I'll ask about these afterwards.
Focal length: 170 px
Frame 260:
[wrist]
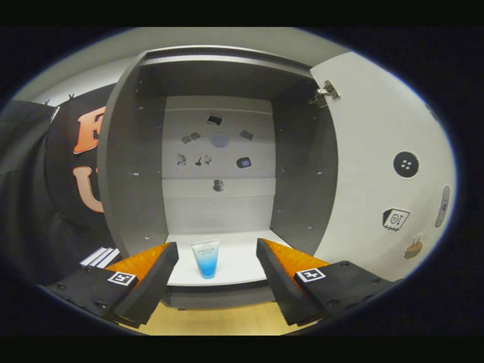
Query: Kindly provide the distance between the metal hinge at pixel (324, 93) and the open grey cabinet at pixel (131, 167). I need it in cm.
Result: Roughly 41.3cm.
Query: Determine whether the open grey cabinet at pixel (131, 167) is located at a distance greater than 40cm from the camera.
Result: No.
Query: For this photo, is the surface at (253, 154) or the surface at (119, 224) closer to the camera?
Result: The surface at (119, 224).
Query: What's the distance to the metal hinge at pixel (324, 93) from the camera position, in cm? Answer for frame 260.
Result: Roughly 26.8cm.
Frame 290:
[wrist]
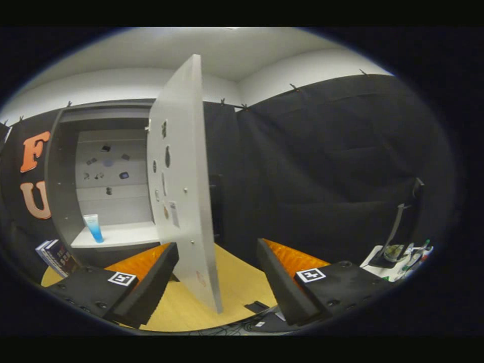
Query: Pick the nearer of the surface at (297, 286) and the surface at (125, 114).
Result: The surface at (297, 286).
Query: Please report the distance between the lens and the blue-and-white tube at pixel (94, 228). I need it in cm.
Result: Roughly 36.8cm.
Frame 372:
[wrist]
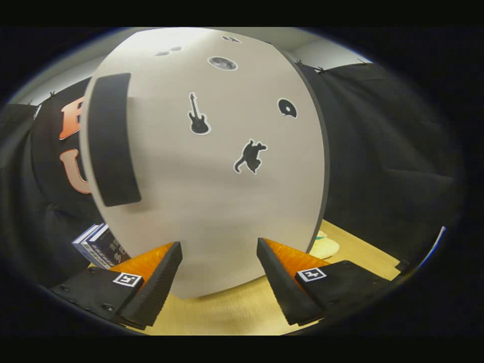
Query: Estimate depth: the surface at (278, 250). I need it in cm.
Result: Roughly 13.3cm.
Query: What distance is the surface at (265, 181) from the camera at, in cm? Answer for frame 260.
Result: Roughly 55.7cm.
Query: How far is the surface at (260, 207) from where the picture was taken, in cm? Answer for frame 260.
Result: Roughly 56.5cm.
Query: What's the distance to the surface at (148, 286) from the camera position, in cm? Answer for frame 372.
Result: Roughly 6.8cm.
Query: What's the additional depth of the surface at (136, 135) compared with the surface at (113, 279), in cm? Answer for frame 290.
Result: Roughly 64.0cm.
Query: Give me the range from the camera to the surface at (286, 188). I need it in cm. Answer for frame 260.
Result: Roughly 48.8cm.
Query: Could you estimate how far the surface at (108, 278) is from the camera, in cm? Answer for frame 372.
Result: Roughly 5.6cm.
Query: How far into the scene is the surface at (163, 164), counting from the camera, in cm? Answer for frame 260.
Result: Roughly 46.0cm.
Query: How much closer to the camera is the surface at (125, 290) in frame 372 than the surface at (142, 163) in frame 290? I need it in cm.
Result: 66.6cm.
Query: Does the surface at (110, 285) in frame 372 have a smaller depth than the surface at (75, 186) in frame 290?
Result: Yes.
